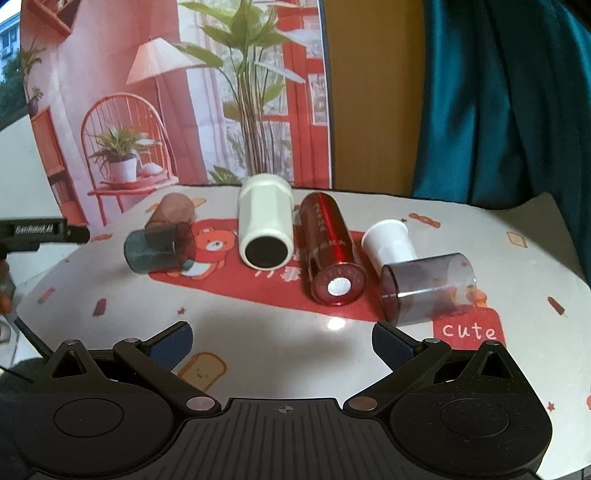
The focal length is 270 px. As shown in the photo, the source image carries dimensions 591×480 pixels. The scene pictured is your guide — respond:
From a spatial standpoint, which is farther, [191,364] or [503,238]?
[503,238]

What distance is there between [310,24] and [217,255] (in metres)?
0.623

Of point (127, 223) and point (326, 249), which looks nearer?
point (326, 249)

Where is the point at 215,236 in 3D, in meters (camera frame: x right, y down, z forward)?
(-0.116, -0.035, 0.451)

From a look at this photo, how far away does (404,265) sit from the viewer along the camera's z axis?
0.258 m

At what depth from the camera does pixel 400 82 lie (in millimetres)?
436

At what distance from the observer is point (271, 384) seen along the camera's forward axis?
23.6 cm

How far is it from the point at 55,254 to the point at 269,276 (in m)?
1.756

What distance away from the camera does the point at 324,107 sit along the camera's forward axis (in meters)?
0.654

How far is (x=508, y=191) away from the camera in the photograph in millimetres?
407

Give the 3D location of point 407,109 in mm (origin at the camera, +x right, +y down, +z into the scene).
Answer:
(247, -300, 459)

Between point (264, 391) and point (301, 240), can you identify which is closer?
point (264, 391)

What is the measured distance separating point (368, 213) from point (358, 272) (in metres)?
0.217

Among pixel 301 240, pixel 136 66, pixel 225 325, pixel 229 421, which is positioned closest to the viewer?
pixel 229 421

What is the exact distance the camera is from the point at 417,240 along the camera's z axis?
0.392 m

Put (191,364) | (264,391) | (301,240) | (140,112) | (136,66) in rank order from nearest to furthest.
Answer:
(264,391) → (191,364) → (301,240) → (136,66) → (140,112)

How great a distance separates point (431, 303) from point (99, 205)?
119.0cm

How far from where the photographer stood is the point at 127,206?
934 millimetres

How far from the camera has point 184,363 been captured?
0.848ft

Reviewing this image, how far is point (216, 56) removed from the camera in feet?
1.932

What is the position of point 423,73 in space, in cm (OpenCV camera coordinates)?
(26.0, -34.7, 38.2)

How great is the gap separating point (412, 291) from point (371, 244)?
0.099m

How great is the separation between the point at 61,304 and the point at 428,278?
516mm
